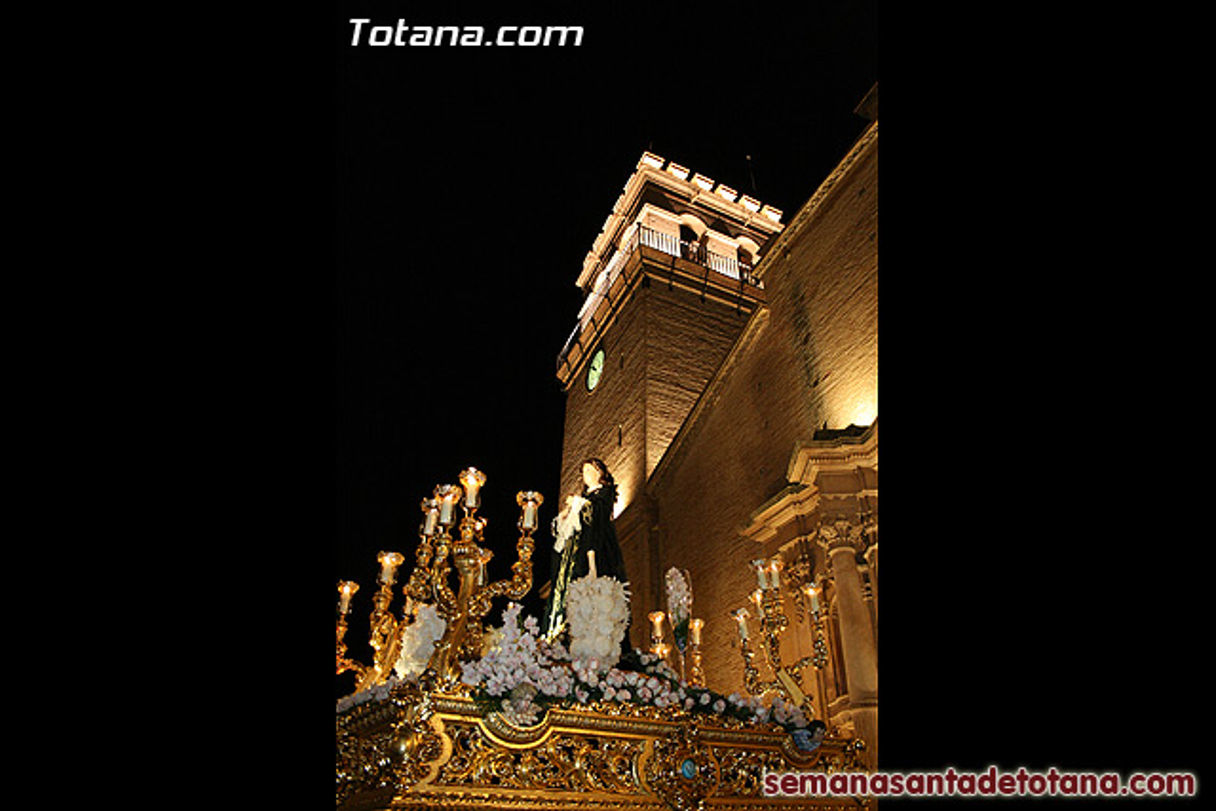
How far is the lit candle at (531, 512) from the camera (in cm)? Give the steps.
Edges: (532, 490), (523, 532)
Physical size ≈ 27.9 cm
Size in the image = √((532 − 523)² + (532 − 490)²) = 43 px
Focal length ≈ 860 px
Distance from the camera = focal length × physical size / size in the image = 860 × 27.9 / 43 = 558.0 cm
